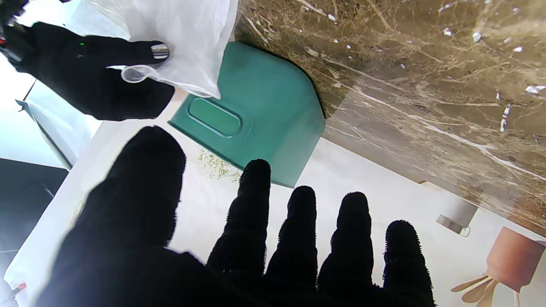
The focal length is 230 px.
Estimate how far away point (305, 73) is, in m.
0.305
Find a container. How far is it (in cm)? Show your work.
Position in the image: (256, 115)
Endpoints: (226, 161), (289, 62)
Size in the image = √((289 - 226)² + (161 - 62)²) = 117 px
Physical size ≈ 14.4 cm
Distance from the camera = focal length × physical size / size in the image = 230 × 14.4 / 117 = 28.3 cm
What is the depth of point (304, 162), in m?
0.465
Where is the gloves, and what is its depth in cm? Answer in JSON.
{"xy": [114, 52], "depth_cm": 21.0}
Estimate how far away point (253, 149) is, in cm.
27.8
